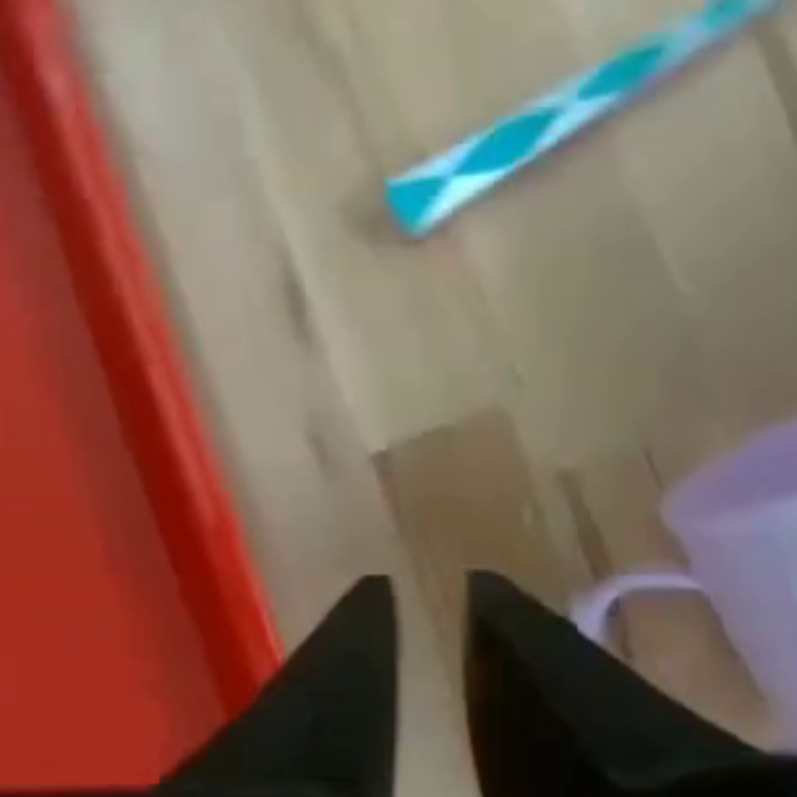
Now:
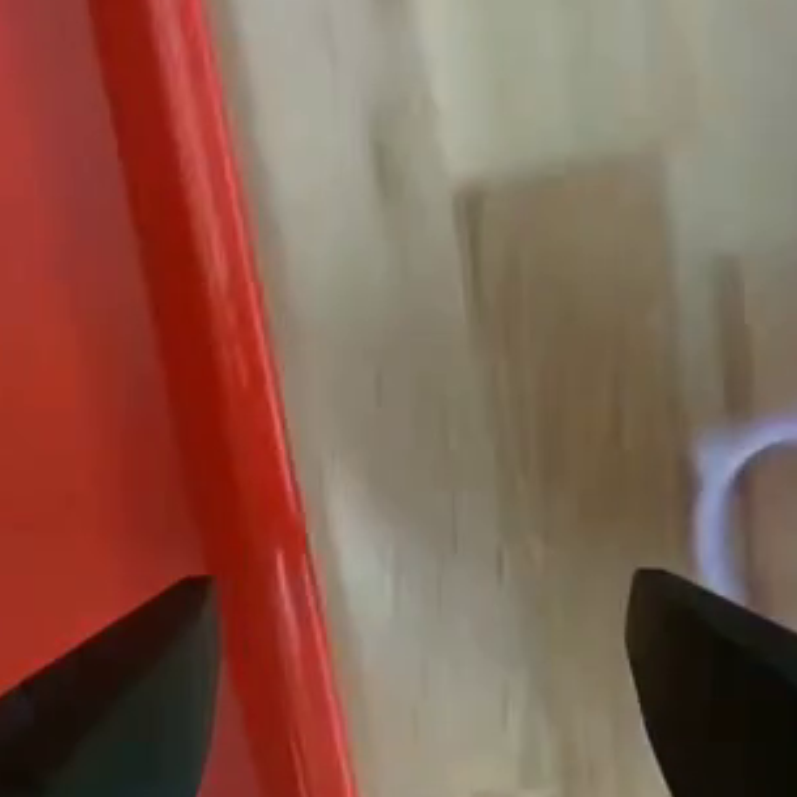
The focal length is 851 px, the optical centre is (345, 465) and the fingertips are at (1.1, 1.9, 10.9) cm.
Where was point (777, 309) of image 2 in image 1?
[608, 499]
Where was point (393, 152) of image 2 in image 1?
[324, 439]
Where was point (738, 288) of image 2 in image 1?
[578, 490]
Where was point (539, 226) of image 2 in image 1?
[433, 465]
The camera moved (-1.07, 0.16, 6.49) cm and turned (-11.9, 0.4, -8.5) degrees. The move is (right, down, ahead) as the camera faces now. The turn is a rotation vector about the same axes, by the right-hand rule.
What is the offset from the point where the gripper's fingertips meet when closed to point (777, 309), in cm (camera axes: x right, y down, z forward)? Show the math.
In image 1: (608, 499)
Lens distortion: small
With the camera's turn undone = (608, 499) rotated by (11.9, -0.4, 8.5) degrees = (609, 360)
Parallax in x = 609 - 777 = -168 px
Pixels from centre = 609 - 345 = 264 px
Depth = (focal length * move right - pixels from centre * move ahead) / parallax = (851 * (-1.07) - 264 * 6.49) / (-168) = (-910.57 - 1713.36) / (-168) = -2623.93 / (-168) = 15.6 cm
Right of the camera = (x - centre x) * depth / focal length = (777 - 345) * 15.6 / 851 = 7.9 cm
Down from the camera = (y - centre y) * depth / focal length = (309 - 465) * 15.6 / 851 = -2.9 cm
Offset = (right, down, depth) - fingertips = (7.9, -2.9, 15.6) - (1.1, 1.9, 10.9) = (6.8, -4.8, 4.7) cm
Between the fingers? no
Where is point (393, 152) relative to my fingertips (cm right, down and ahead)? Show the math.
In image 1: (324, 439)
Lens distortion: small
With the camera's turn undone = (324, 439) rotated by (11.9, -0.4, 8.5) degrees = (335, 256)
Parallax in y = 256 - 152 = 104 px
Pixels from centre = 256 - 465 = -209 px
Depth = (focal length * move down - pixels from centre * move ahead) / parallax = (851 * 0.16 - (-209) * 6.49) / 104 = (136.16 - (-1356.41)) / 104 = 1492.57 / 104 = 14.4 cm
Right of the camera = (x - centre x) * depth / focal length = (393 - 345) * 14.4 / 851 = 0.8 cm
Down from the camera = (y - centre y) * depth / focal length = (152 - 465) * 14.4 / 851 = -5.3 cm
Offset = (right, down, depth) - fingertips = (0.8, -5.3, 14.4) - (1.1, 1.9, 10.9) = (-0.3, -7.2, 3.5) cm
Between the fingers? no
